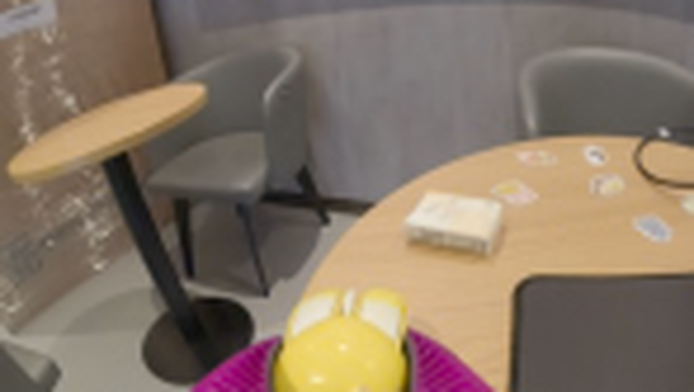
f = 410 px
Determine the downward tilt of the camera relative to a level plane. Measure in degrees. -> 29°
